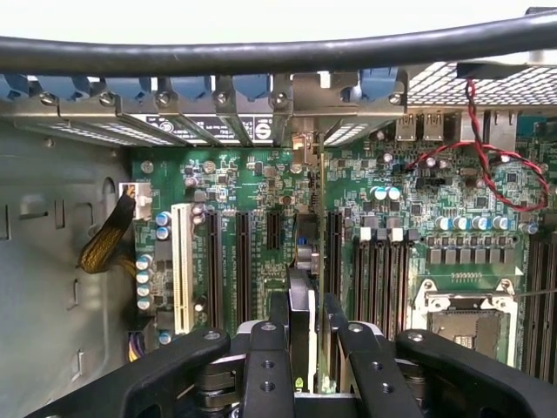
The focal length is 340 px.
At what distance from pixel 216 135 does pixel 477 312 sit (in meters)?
0.215

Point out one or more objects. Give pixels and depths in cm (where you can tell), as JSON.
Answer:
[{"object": "gpu", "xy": [302, 292], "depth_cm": 14.1}, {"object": "bracket openings", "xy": [346, 133]}]

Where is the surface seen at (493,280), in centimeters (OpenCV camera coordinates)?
(15.3, 4.8, 24.1)

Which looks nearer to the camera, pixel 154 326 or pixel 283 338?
pixel 283 338

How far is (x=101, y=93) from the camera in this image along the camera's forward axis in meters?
0.117

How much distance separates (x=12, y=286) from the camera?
13.6 centimetres

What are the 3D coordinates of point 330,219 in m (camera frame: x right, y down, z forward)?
(0.035, 0.005, 0.229)

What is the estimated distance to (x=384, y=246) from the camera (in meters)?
0.227

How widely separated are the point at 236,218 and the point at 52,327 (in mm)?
118

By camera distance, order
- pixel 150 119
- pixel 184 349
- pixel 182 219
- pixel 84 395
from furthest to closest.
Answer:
pixel 182 219 > pixel 150 119 > pixel 184 349 > pixel 84 395

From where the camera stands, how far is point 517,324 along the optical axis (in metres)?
0.245

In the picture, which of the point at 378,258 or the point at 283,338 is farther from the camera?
the point at 378,258

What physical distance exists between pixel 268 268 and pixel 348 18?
0.599 ft

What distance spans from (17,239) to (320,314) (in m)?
0.126

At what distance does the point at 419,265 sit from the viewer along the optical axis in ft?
0.786

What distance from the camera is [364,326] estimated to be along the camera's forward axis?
0.114m

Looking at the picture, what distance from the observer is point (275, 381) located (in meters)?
0.079

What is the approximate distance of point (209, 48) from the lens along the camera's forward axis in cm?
7.6
